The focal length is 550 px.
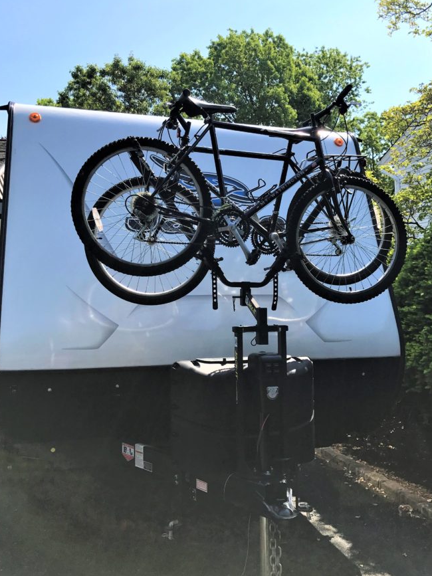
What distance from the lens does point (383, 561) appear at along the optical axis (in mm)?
3681

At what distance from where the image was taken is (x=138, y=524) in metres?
4.18

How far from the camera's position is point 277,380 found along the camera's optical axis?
290cm

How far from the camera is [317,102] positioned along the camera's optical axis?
84.0 ft

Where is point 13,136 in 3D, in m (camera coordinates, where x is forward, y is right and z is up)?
(3.31, -1.21, 0.91)

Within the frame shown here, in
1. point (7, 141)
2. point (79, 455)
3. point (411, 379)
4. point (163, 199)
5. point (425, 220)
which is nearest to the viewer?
point (163, 199)

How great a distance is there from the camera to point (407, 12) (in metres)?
9.22

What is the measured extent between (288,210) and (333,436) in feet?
5.49

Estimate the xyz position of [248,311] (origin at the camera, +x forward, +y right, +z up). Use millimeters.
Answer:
(3700, 216, -154)

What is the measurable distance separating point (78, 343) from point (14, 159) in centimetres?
117

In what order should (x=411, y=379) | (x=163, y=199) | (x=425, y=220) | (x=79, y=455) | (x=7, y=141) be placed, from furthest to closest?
(x=425, y=220) > (x=411, y=379) > (x=79, y=455) > (x=7, y=141) > (x=163, y=199)

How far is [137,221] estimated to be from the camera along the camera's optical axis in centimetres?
287

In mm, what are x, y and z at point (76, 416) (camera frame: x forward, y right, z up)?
(3329, -827, -765)

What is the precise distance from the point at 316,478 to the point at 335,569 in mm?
1462

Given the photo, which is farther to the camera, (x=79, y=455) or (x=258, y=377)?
(x=79, y=455)

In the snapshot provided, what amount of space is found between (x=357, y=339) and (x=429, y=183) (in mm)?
5860

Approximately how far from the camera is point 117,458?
3.79m

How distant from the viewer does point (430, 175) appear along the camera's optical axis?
8.84 metres

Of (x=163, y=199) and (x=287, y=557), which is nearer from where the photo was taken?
(x=163, y=199)

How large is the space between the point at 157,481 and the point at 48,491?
4.65 feet

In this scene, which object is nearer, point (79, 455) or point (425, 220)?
point (79, 455)

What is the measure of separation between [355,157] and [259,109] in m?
21.9

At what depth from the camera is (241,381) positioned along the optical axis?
2926 mm
